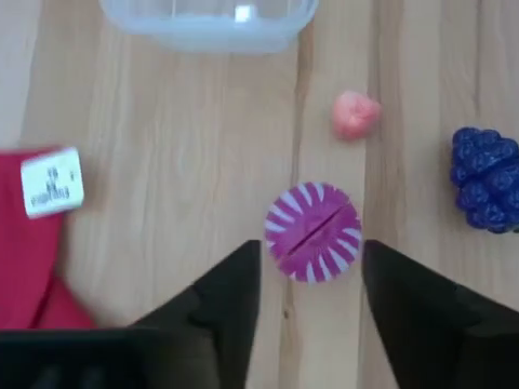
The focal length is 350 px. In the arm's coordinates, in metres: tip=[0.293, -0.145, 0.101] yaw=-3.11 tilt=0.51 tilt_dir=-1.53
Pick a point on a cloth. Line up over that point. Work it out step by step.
Cloth: at (0, 291)
Where the gripper would land: (304, 257)
Offset right in the picture ≈ -0.186 m
Offset up in the picture ≈ -0.021 m
Picture right, in the arm's axes = (cos(yaw), sin(yaw)) = (cos(-3.11), sin(-3.11)) = (-1.000, -0.032)
Picture up, in the arm's axes = (-sin(yaw), cos(yaw)) = (0.032, -1.000)
Move = offset right * picture right + offset up * picture up = -0.186 * (-1.000, -0.032) + (-0.021) * (0.032, -1.000) = (0.185, 0.027) m
New position = tip + move = (0.293, -0.145) + (0.185, 0.027) = (0.478, -0.118) m
Distance to move = sqrt(0.185^2 + 0.027^2) = 0.187 m
Lined up to begin with (within 0.02 m)? 0.187 >= 0.02, so no
